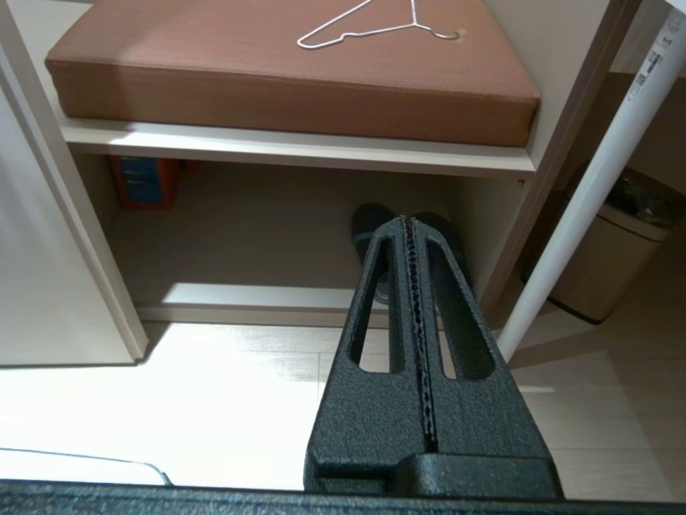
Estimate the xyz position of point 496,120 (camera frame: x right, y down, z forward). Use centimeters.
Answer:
(22.4, -20.1, 66.4)

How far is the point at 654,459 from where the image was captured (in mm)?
798

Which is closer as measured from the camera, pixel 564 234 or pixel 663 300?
pixel 564 234

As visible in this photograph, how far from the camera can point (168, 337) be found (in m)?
0.91

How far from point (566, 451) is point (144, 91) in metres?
0.90

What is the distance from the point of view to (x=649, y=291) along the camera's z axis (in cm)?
105.4

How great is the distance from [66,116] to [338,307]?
1.803 ft

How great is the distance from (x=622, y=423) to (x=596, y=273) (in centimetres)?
28.9

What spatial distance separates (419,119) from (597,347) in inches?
25.34

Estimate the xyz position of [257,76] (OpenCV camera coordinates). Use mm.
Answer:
(-116, -244, 625)

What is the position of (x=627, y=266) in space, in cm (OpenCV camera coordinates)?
(54.5, 1.7, 85.7)

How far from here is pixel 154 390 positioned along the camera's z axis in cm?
83.9

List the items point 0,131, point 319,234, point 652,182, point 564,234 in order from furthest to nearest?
point 319,234 > point 652,182 > point 564,234 > point 0,131

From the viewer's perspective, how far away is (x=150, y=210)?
105.3 centimetres

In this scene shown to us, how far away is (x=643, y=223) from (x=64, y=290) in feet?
3.19

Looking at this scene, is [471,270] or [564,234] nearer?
[564,234]

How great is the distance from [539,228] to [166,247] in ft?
2.61

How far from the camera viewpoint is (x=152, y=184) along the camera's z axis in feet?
3.32

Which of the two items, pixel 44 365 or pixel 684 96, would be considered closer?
pixel 44 365

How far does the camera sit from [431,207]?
3.620 ft

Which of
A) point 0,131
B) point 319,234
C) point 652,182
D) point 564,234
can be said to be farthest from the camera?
point 319,234

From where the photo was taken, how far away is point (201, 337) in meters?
0.92

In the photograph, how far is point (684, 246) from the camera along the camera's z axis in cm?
116.4
